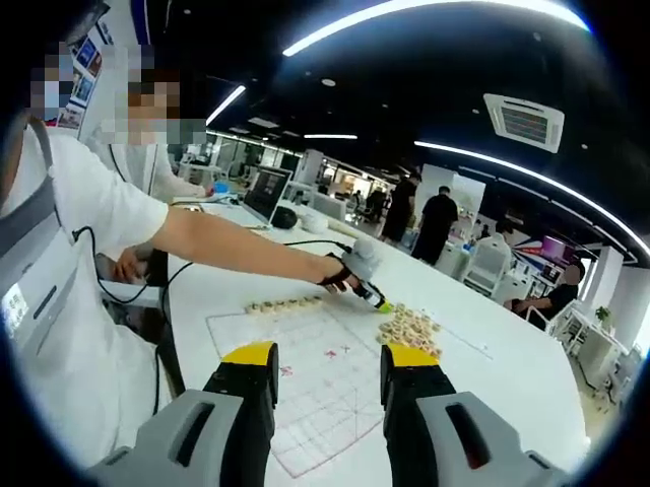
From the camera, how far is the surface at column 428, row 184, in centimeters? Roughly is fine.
~443 centimeters
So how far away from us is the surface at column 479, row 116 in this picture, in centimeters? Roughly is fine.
~189 centimeters
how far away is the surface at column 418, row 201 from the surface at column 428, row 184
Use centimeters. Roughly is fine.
~48 centimeters
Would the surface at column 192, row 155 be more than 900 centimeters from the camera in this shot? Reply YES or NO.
NO
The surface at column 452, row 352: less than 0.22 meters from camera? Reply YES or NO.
NO
